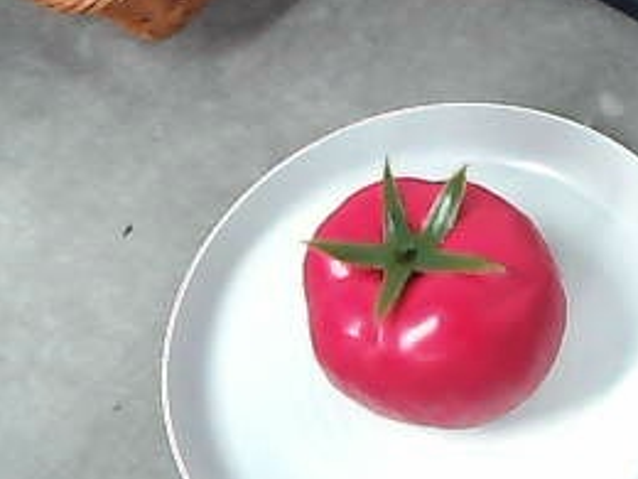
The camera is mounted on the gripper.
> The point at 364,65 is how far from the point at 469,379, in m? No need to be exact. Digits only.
0.17
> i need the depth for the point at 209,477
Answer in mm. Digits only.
366
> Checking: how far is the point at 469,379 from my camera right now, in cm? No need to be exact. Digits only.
32
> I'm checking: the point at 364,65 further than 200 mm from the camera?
Yes
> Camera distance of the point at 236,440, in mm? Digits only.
378
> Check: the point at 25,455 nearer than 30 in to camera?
Yes
